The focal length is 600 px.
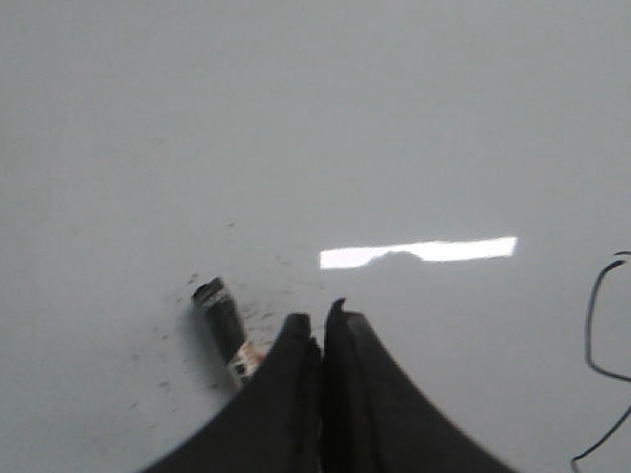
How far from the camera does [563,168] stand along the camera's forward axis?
40.0 cm

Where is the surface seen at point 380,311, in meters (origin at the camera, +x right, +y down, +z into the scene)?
(0.041, 0.047, 0.384)

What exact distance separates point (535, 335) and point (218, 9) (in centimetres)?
29.7

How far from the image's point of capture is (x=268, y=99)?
39.4 cm

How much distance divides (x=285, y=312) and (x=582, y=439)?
204 millimetres

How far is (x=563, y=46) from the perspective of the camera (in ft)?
1.338

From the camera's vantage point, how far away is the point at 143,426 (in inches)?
14.46

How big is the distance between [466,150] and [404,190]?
50 mm

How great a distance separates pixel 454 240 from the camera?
39.2 centimetres

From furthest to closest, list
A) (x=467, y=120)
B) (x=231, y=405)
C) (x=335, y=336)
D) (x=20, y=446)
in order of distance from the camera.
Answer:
(x=467, y=120) > (x=20, y=446) > (x=335, y=336) > (x=231, y=405)

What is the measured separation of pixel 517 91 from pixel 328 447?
1.153 ft

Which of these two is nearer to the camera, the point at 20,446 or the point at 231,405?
the point at 231,405

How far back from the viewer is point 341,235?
0.387 metres

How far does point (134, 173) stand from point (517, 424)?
288 mm

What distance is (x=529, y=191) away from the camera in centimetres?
39.8

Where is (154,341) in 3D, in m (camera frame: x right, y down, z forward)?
(-0.097, 0.064, 0.372)

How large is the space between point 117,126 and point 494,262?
0.257m

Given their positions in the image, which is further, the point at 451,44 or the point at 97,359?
the point at 451,44

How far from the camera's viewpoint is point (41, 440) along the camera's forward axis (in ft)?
1.192

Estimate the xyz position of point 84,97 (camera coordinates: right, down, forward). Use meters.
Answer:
(-0.147, -0.088, 0.387)

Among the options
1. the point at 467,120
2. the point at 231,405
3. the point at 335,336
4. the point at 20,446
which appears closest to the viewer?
the point at 231,405

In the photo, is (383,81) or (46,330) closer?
(46,330)

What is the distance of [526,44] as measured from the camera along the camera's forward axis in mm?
408
